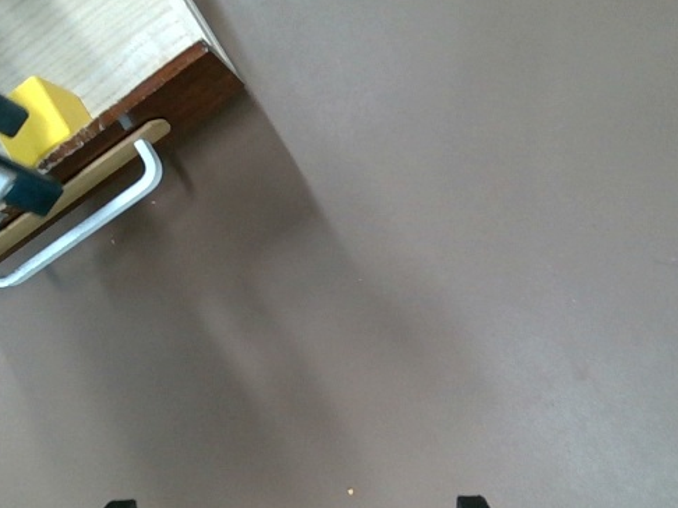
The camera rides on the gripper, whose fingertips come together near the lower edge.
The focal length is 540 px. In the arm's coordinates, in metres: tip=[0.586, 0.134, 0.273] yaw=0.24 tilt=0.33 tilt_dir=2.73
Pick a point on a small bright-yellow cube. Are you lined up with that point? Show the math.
Small bright-yellow cube: at (56, 109)
Spot straight below the gripper: (408, 411)
Gap right in the image ≈ -0.223 m
Gap up in the image ≈ 0.218 m
Image right, in the arm's axes = (cos(yaw), sin(yaw)) = (cos(0.24), sin(0.24)) = (0.971, 0.238)
Image up, in the arm's axes = (-sin(yaw), cos(yaw)) = (-0.238, 0.971)
Move = gap right × image right + gap up × image up = -0.223 × (0.971, 0.238) + 0.218 × (-0.238, 0.971) = (-0.268, 0.159) m
New position = tip + move = (0.586, 0.134) + (-0.268, 0.159) = (0.318, 0.293) m
Length of the move = √((-0.268)² + 0.159²) = 0.312 m
Lined up (within 0.02 m)? 0.312 ≥ 0.02, so no
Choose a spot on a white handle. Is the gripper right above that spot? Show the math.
White handle: at (149, 182)
Spot straight below the gripper: (408, 411)
Gap right in the image ≈ -0.166 m
Gap up in the image ≈ 0.169 m
Image right, in the arm's axes = (cos(yaw), sin(yaw)) = (cos(0.24), sin(0.24)) = (0.971, 0.238)
Image up, in the arm's axes = (-sin(yaw), cos(yaw)) = (-0.238, 0.971)
Move = gap right × image right + gap up × image up = -0.166 × (0.971, 0.238) + 0.169 × (-0.238, 0.971) = (-0.201, 0.125) m
New position = tip + move = (0.586, 0.134) + (-0.201, 0.125) = (0.385, 0.259) m
Length of the move = √((-0.201)² + 0.125²) = 0.237 m
Lined up (within 0.02 m)? 0.237 ≥ 0.02, so no
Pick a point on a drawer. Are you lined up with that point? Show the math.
Drawer: at (124, 39)
Spot straight below the gripper: (408, 411)
Gap right in the image ≈ -0.197 m
Gap up in the image ≈ 0.286 m
Image right, in the arm's axes = (cos(yaw), sin(yaw)) = (cos(0.24), sin(0.24)) = (0.971, 0.238)
Image up, in the arm's axes = (-sin(yaw), cos(yaw)) = (-0.238, 0.971)
Move = gap right × image right + gap up × image up = -0.197 × (0.971, 0.238) + 0.286 × (-0.238, 0.971) = (-0.259, 0.231) m
New position = tip + move = (0.586, 0.134) + (-0.259, 0.231) = (0.327, 0.365) m
Length of the move = √((-0.259)² + 0.231²) = 0.347 m
Lined up (within 0.02 m)? 0.347 ≥ 0.02, so no
